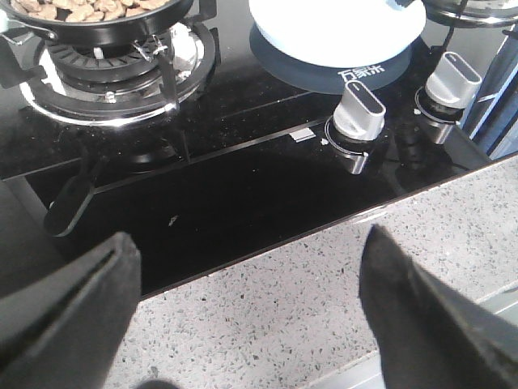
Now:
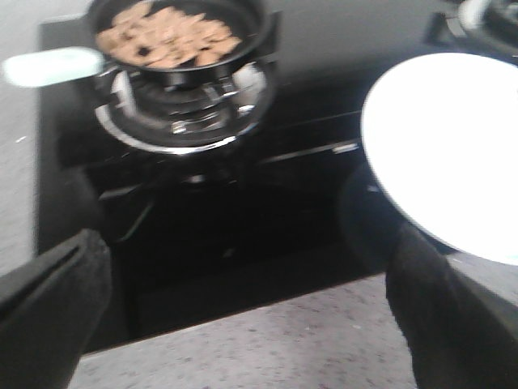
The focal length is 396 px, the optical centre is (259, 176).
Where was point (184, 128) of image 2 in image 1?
[118, 98]
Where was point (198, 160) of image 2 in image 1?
[138, 130]
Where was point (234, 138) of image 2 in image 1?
[173, 105]
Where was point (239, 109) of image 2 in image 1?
[177, 76]
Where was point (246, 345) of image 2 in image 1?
[197, 315]
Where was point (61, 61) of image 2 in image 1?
out of view
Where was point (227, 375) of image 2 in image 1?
[177, 349]
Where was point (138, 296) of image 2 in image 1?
hidden
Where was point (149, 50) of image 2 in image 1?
[70, 12]
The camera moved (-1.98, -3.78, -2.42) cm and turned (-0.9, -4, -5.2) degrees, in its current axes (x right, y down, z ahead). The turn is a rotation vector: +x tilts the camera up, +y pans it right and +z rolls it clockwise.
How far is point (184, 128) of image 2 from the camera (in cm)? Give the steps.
Match in image 1: (118, 98)
Lens distortion: small
Without the rotation = (118, 98) rotated by (0.9, 4, 5.2) degrees = (156, 82)
Disparity in y = 82 - 128 = -46 px
Pixels from centre = 82 - 176 = -94 px
Depth = (focal length * move down - pixels from centre * move ahead) / disparity = (396 * (-3.78) - (-94) * (-2.42)) / (-46) = (-1496.88 - 227.48) / (-46) = -1724.36 / (-46) = 37.5 cm
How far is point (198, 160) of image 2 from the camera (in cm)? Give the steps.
Match in image 1: (138, 130)
Lens distortion: small
Without the rotation = (138, 130) rotated by (0.9, 4, 5.2) degrees = (172, 115)
Disparity in y = 115 - 160 = -45 px
Pixels from centre = 115 - 176 = -61 px
Depth = (focal length * move down - pixels from centre * move ahead) / disparity = (396 * (-3.78) - (-61) * (-2.42)) / (-45) = (-1496.88 - 147.62) / (-45) = -1644.5 / (-45) = 36.5 cm
